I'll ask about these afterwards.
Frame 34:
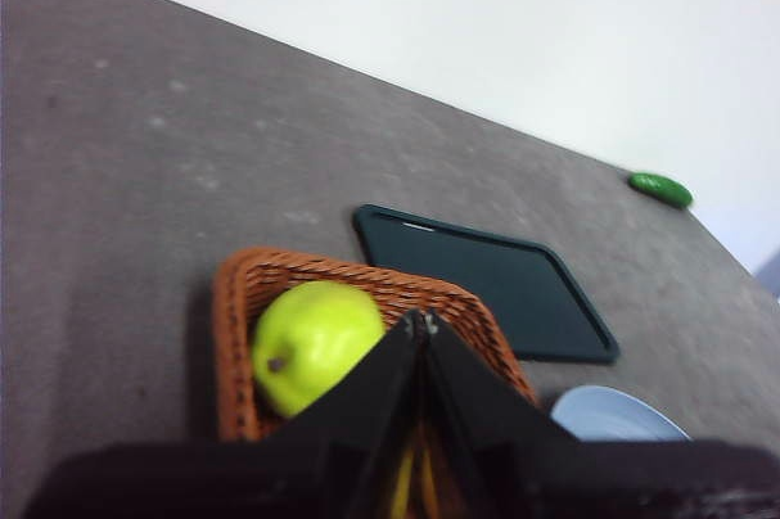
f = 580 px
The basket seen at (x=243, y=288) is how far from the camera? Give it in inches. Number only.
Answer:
12.2
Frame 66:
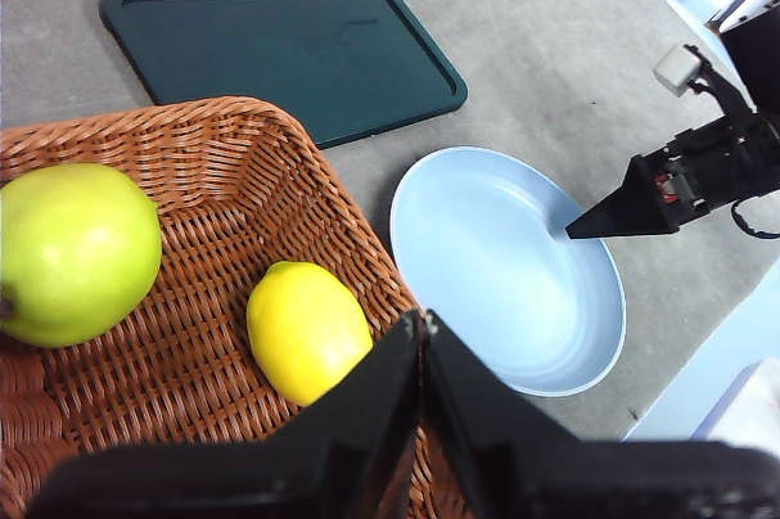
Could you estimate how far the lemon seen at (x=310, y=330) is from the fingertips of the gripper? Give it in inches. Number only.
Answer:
6.1
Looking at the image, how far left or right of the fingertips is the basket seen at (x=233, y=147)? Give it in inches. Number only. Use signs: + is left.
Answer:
+4.3
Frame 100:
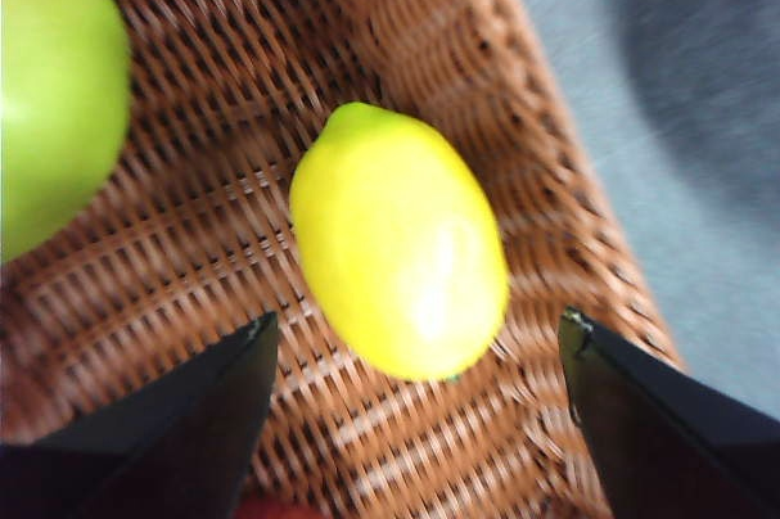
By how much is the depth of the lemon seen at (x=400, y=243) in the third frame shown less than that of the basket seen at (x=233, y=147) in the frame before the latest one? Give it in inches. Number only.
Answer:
7.6
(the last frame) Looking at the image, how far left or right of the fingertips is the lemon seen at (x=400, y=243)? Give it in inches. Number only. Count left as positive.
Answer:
+0.2
